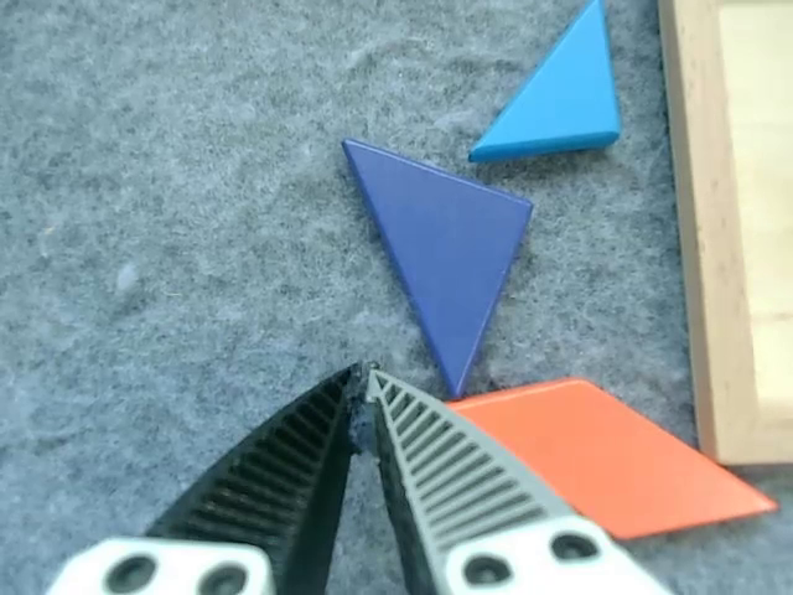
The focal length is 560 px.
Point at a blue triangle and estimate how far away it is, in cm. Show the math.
Pixel: (565, 108)
Edge pixels: (531, 76), (612, 141)
Apparent span = sqrt((612 - 531)^2 + (141 - 76)^2) = 104 px
True span: about 2.4 cm
Distance = focal length * true span / apparent span = 560 * 2.4 / 104 = 12.9 cm
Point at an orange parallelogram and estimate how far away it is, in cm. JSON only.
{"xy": [617, 467], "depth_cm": 11.9}
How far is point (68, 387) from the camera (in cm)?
14.1
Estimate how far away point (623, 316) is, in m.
0.131
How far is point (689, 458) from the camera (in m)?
0.118
